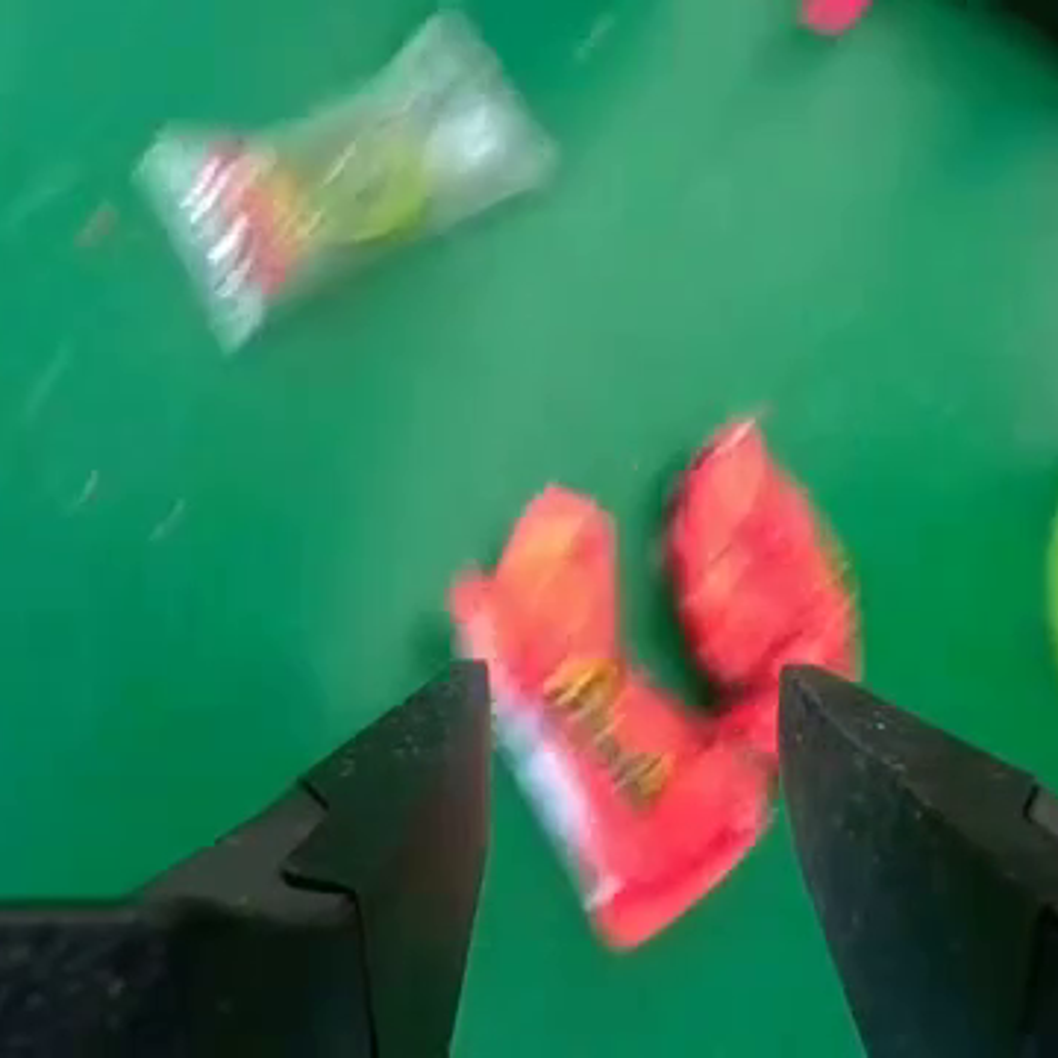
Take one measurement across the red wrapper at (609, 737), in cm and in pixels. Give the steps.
Actual span ≈ 6.9 cm
Endpoints: (501, 559), (705, 893)
Apparent span = √((705 - 501)² + (893 - 559)²) = 391 px
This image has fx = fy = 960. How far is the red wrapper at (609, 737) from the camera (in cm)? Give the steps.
Depth = focal length · actual span / apparent span = 960 · 6.9 / 391 = 16.9 cm
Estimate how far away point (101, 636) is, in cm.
15.8
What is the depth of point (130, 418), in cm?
16.6
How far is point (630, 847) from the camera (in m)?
0.165
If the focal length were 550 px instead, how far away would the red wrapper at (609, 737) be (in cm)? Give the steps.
Depth = focal length · actual span / apparent span = 550 · 6.9 / 391 = 9.7 cm
